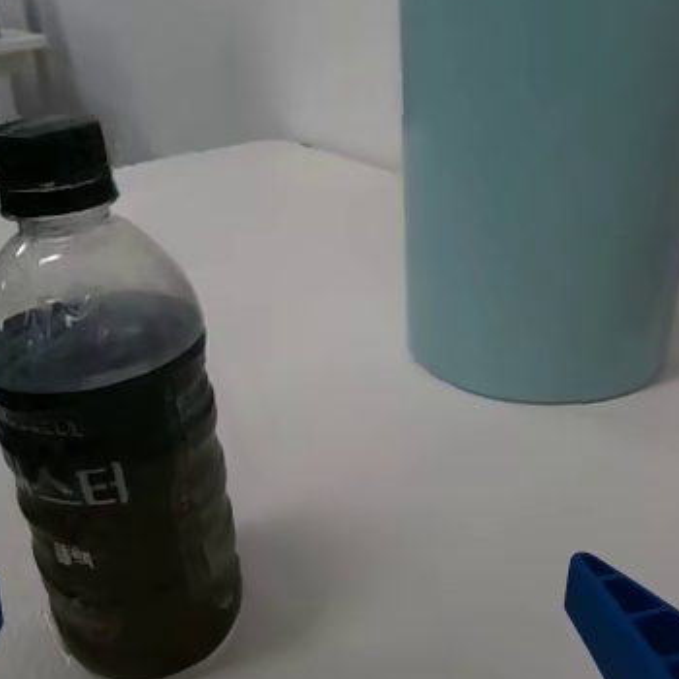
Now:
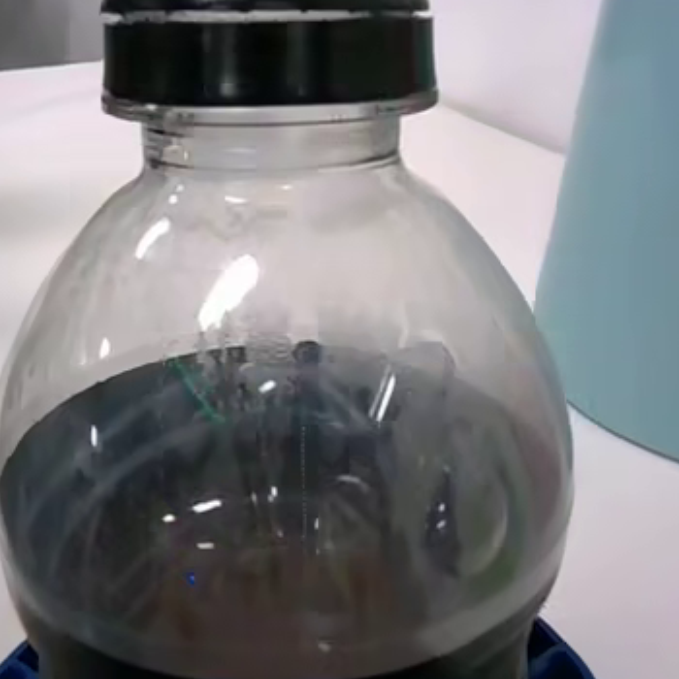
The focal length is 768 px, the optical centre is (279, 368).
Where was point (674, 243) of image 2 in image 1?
[445, 244]
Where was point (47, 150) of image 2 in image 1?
hidden
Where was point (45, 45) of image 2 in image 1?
hidden
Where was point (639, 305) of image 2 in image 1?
[438, 290]
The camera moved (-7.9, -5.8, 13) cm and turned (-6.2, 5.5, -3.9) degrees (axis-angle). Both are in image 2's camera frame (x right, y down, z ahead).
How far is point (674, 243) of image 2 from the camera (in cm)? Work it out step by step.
Match in image 1: (445, 244)
Lens distortion: small
Corrected for the turn = (445, 244) rotated by (6.2, -5.5, 3.9) degrees = (383, 169)
Disparity in x = 383 − 674 = -291 px
Pixels from centre = 383 − 279 = 104 px
Depth = (focal length × move right − pixels from centre × move ahead) ÷ disparity = (768 × (-7.9) − 104 × 13) ÷ (-291) = (-6067.2 − 1352) ÷ (-291) = -7419.2 ÷ (-291) = 25.5 cm
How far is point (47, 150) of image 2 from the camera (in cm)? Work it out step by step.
Match in image 1: hidden, so can't triangulate
Depth ≈ 54.3 cm
